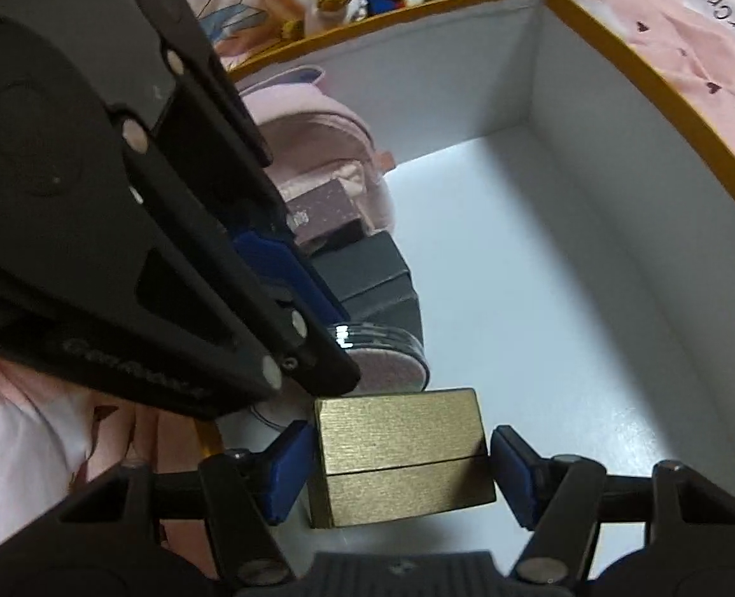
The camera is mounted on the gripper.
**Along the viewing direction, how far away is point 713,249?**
0.176 metres

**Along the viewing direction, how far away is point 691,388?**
0.213 metres

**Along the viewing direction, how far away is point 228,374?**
0.082 metres

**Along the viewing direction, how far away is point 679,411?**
0.210 metres

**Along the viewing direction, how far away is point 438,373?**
0.239 metres

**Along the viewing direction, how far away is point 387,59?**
0.223 metres

